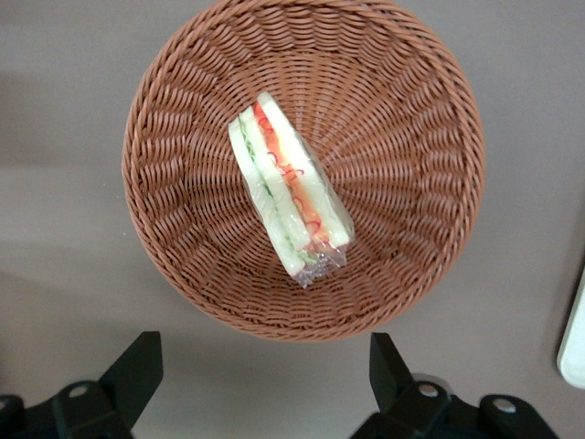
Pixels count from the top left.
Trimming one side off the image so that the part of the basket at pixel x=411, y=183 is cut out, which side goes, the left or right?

right

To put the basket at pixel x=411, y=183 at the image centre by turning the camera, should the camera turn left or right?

right

